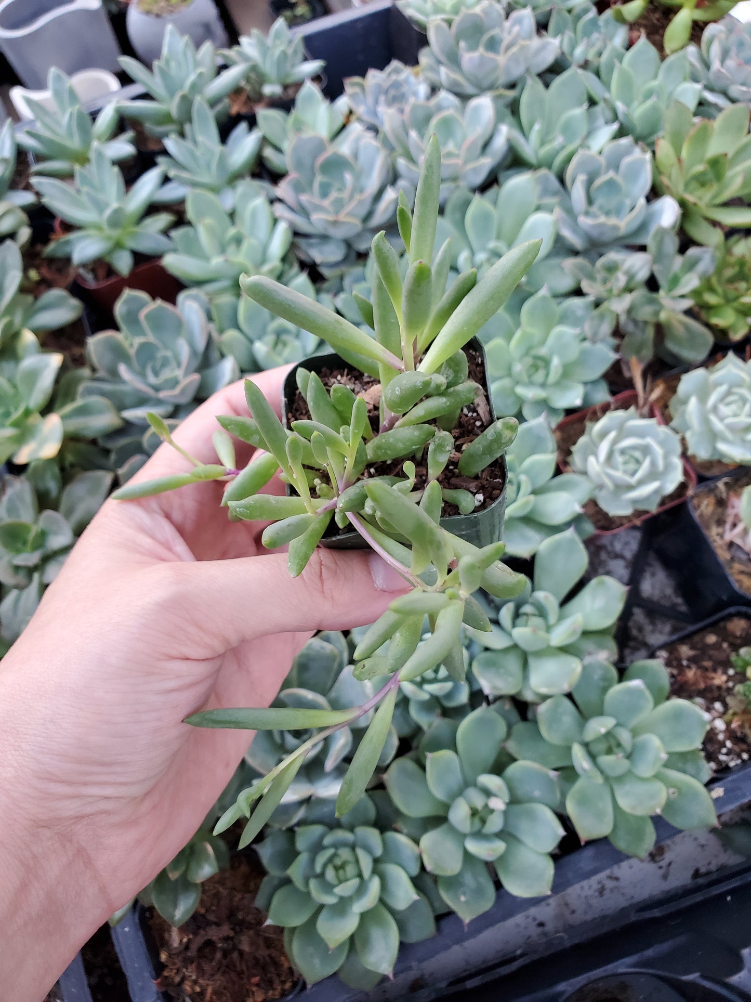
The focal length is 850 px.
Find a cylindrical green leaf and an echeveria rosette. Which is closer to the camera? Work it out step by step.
Cylindrical green leaf: at (488, 446), depth: about 21.1 cm
Echeveria rosette: at (479, 817), depth: about 30.6 cm
Comparison: 21.1 < 30.6
Answer: cylindrical green leaf
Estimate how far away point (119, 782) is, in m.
0.26
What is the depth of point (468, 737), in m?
0.31
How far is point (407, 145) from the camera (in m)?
0.41
